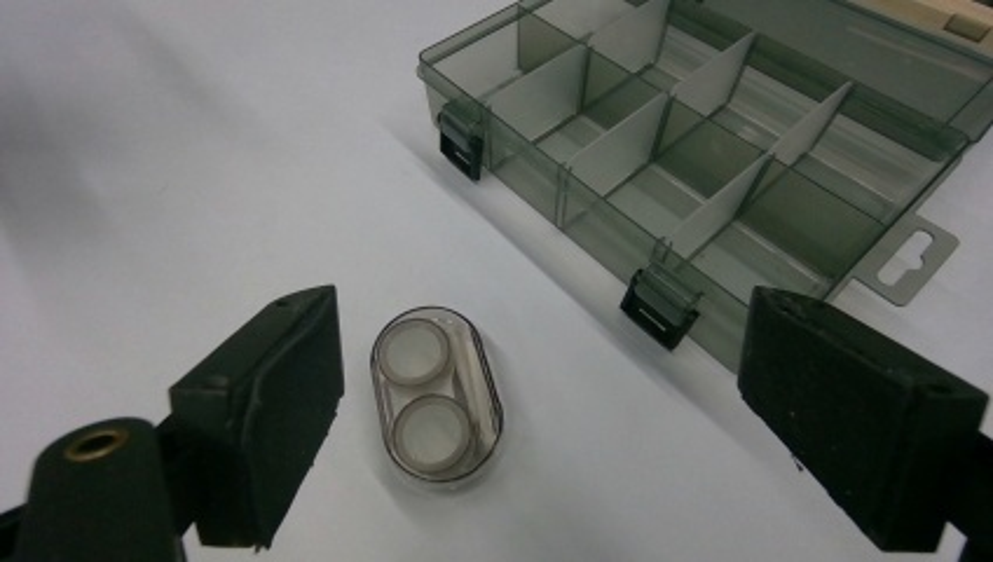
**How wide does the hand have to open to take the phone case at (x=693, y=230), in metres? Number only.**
No phone case in view.

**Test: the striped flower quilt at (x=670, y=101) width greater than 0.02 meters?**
No striped flower quilt in view.

